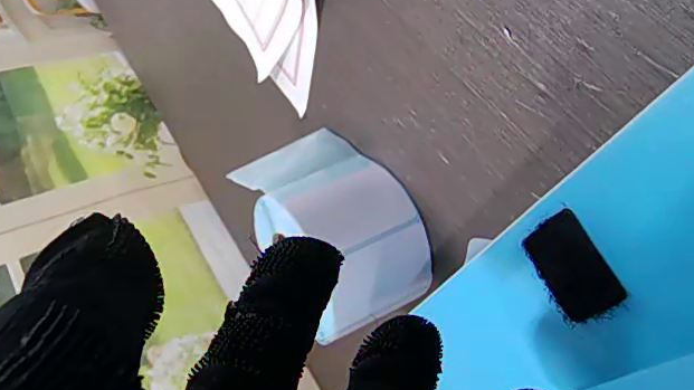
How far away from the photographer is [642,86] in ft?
0.625

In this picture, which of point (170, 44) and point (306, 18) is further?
point (170, 44)

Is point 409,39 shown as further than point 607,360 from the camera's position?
Yes

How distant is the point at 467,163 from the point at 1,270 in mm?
483

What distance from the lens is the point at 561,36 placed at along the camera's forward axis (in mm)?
207

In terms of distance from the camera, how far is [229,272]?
612 mm

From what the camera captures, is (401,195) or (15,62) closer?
(401,195)

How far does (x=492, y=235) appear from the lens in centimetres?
27.5

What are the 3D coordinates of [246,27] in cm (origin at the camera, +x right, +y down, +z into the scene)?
(-6.9, -11.5, 41.2)

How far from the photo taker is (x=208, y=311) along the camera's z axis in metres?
0.579

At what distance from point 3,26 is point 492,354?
2.710 feet

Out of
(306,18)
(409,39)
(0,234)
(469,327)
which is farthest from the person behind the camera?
(0,234)

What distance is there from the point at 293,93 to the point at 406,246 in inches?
5.37

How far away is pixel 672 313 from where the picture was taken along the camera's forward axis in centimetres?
13.8

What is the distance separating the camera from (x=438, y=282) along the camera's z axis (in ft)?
1.070

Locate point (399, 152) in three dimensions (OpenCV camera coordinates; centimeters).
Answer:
(2.5, -2.1, 31.3)

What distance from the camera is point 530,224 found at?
16.6cm

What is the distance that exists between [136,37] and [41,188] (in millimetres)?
208

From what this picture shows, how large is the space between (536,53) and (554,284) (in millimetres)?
91

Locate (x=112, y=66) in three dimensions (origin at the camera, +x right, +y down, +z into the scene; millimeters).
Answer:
(-307, -168, 768)

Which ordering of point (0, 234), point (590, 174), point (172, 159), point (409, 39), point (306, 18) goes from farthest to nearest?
point (172, 159), point (0, 234), point (306, 18), point (409, 39), point (590, 174)

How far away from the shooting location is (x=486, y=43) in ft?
0.772

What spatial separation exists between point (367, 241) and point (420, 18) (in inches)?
4.29
